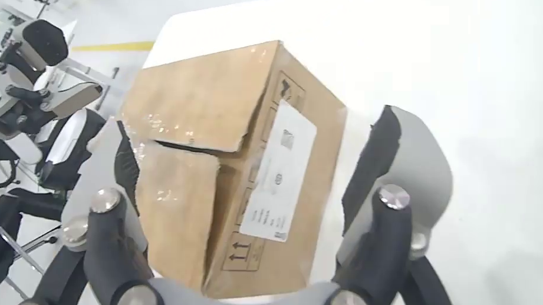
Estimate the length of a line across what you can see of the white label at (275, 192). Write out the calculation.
Physical size ~ 12.9 cm
Edge pixels: (261, 238), (300, 113)
Size in the image = sqrt((300 - 261)**2 + (238 - 113)**2) = 131 px
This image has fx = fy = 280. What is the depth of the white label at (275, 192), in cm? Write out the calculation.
Depth = focal length * physical size / size in the image = 280 * 12.9 / 131 = 27.6 cm
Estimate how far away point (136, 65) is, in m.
2.66
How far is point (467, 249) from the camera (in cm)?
24.3
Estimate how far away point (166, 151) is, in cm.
31.2
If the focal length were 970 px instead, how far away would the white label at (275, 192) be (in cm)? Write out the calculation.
Depth = focal length * physical size / size in the image = 970 * 12.9 / 131 = 95.5 cm
